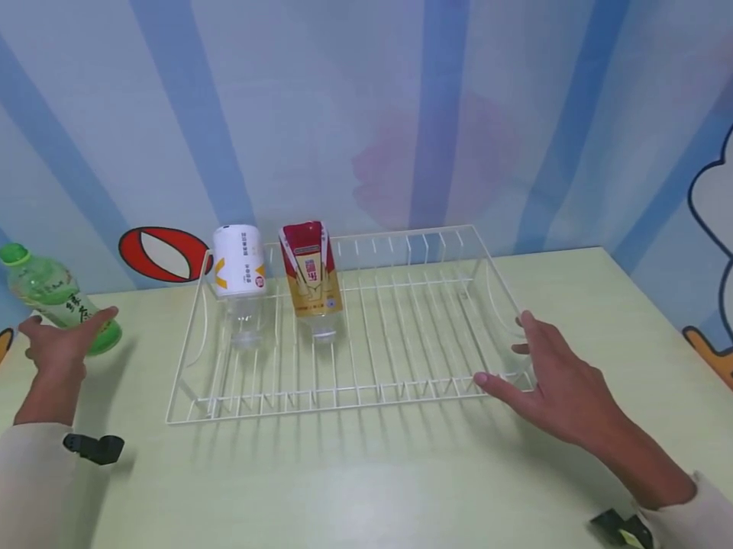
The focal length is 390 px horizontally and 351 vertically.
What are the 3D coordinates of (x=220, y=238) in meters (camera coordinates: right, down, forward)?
(-0.194, -0.053, 0.511)

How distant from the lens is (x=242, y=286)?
19.53 inches

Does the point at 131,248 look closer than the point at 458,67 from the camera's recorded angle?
No

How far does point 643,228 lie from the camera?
640mm

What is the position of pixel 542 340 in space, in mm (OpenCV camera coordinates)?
(182, 76, 431)

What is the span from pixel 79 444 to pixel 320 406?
0.268m

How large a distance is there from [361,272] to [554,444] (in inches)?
13.49

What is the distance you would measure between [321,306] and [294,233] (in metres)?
0.111

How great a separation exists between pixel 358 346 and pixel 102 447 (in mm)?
334

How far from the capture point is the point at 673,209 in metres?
0.579

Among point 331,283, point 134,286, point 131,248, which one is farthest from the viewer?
point 134,286

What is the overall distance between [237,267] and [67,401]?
247 mm

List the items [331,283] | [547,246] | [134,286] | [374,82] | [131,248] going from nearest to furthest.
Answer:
[374,82]
[331,283]
[131,248]
[134,286]
[547,246]

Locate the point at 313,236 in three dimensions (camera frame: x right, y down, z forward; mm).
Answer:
(-69, -54, 508)

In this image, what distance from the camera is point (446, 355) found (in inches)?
22.23

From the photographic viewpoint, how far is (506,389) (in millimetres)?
390

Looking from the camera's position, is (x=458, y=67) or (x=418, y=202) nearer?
(x=458, y=67)

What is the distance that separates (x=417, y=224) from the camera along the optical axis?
24.66 inches

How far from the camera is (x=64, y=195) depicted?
1.628 feet

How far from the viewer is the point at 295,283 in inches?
19.94

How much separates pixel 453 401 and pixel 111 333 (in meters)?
0.513

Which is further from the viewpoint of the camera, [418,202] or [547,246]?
[547,246]

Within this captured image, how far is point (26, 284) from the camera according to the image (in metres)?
0.476
